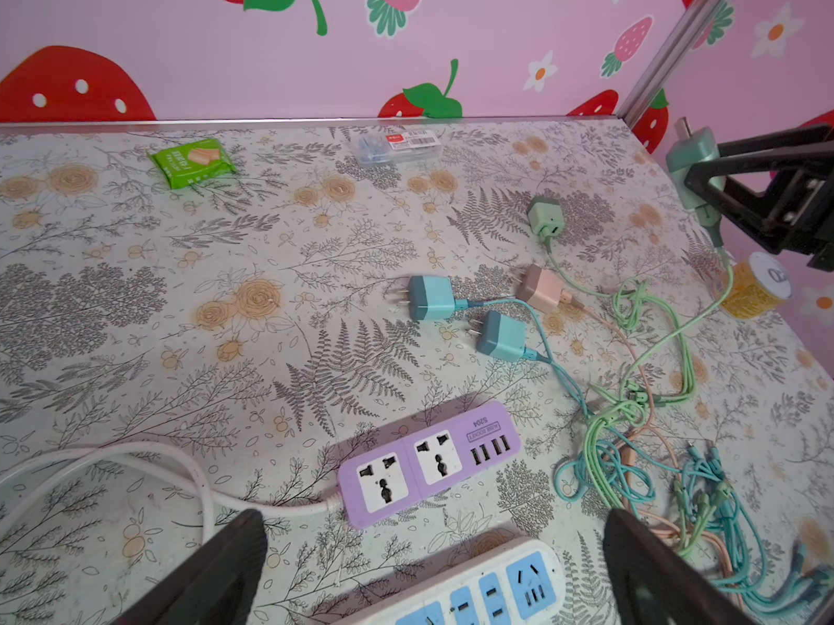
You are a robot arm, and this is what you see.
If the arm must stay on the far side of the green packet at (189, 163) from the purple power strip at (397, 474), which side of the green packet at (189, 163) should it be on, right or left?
left
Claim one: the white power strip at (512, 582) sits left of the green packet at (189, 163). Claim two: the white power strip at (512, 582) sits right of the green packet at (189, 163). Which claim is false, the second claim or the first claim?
the first claim
